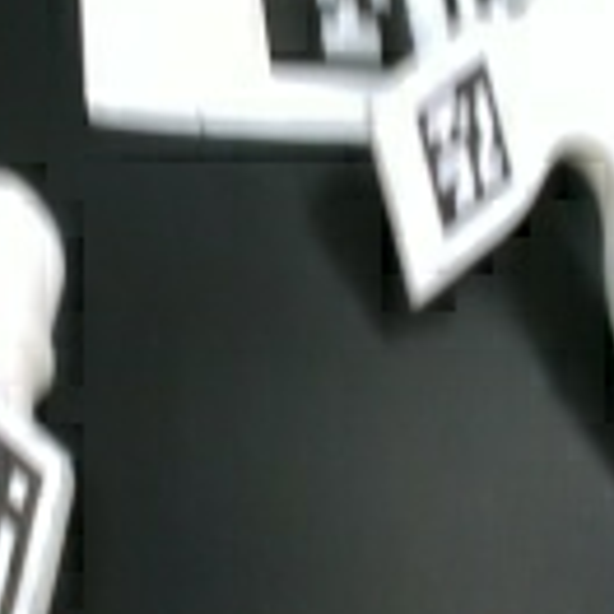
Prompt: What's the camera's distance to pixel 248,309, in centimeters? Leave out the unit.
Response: 17.5

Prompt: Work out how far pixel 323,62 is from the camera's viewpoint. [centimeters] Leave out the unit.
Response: 20.7

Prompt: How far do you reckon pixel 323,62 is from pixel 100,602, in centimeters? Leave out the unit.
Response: 10.6

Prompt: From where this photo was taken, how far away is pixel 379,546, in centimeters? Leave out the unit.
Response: 16.6

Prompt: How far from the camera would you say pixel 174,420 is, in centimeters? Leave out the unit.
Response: 16.0

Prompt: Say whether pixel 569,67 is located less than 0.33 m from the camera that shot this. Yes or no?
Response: Yes.

